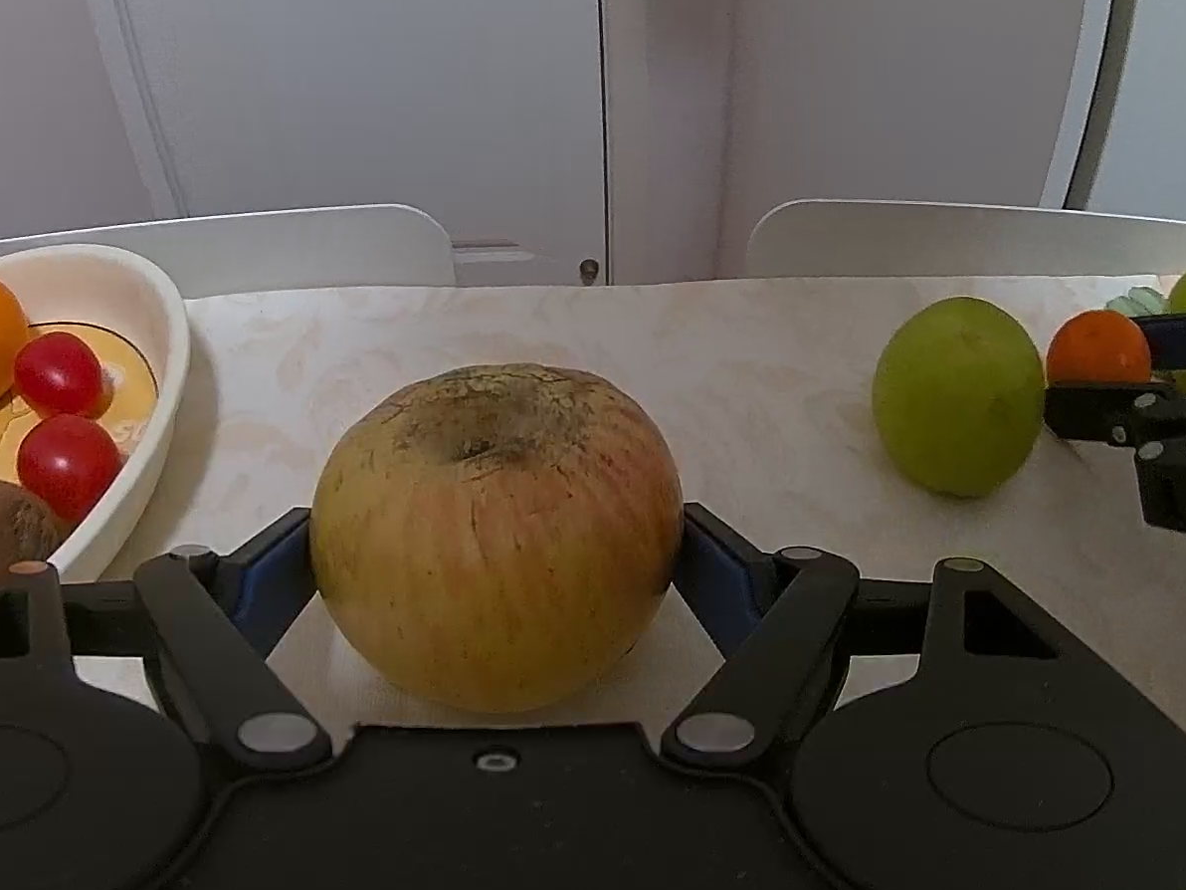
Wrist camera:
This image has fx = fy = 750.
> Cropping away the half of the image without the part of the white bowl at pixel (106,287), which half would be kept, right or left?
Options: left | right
left
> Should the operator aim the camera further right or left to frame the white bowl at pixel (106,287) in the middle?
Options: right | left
left
